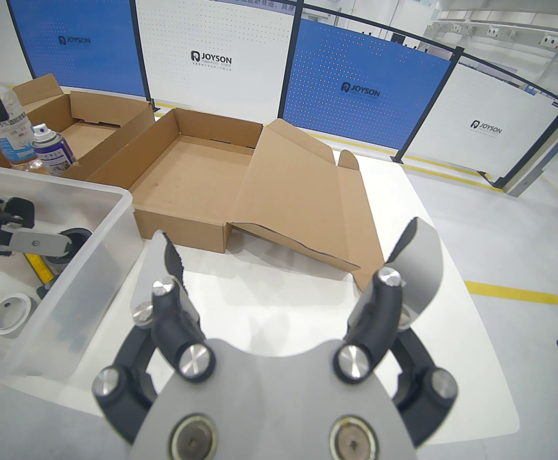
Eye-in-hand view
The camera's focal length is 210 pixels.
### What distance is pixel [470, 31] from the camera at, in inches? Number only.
83.3

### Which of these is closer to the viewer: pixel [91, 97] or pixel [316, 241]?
pixel [316, 241]

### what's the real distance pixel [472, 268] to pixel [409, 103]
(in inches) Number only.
65.2

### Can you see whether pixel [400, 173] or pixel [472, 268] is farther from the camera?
pixel [472, 268]

